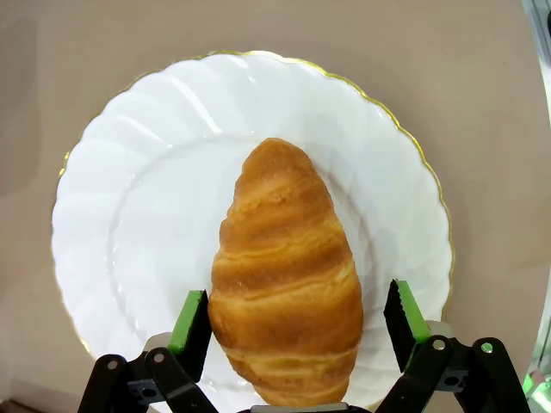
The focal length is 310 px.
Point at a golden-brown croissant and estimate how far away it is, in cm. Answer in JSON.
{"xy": [287, 280], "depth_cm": 11.5}
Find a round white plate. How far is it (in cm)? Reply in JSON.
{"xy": [154, 172], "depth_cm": 14.8}
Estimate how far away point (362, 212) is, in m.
0.142
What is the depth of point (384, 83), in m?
0.139
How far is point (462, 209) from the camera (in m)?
0.147
